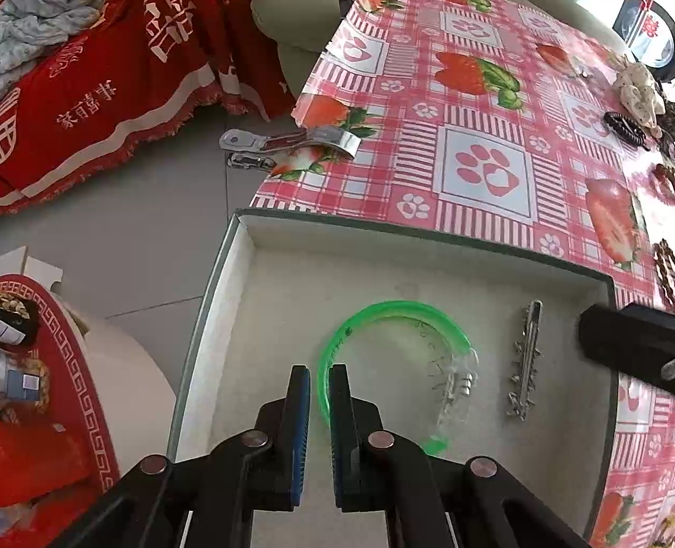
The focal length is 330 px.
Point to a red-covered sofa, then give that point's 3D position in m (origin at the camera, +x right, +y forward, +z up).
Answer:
(78, 87), at (-0.678, 0.565, 0.516)

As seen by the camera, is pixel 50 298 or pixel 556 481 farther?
pixel 50 298

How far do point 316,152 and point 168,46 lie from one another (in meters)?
0.694

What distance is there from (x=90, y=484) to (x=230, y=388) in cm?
37.6

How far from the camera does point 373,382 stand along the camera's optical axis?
0.149 metres

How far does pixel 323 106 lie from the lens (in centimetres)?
22.4

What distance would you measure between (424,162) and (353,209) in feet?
0.201

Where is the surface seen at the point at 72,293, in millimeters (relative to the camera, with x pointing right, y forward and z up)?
(-803, 755, -47)

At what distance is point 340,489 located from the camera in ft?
0.220

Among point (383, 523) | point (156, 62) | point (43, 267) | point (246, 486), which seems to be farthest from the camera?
point (43, 267)

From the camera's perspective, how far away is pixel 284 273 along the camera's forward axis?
170mm

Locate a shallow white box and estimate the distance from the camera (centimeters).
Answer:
(233, 300), 15.8 centimeters

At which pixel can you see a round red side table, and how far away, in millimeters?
[68, 353], 358 millimeters

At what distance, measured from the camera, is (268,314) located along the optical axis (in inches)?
6.42

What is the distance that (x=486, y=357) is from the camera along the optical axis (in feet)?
0.498

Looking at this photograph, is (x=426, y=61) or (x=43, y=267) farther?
(x=43, y=267)

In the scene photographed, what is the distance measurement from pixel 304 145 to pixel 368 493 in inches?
8.05

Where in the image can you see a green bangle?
(397,313)

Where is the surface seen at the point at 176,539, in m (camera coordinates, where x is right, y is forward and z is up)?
(-0.034, 0.047, -0.057)

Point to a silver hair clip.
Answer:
(528, 358)

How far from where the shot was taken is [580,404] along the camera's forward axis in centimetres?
13.7

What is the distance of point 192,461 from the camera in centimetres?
7.1
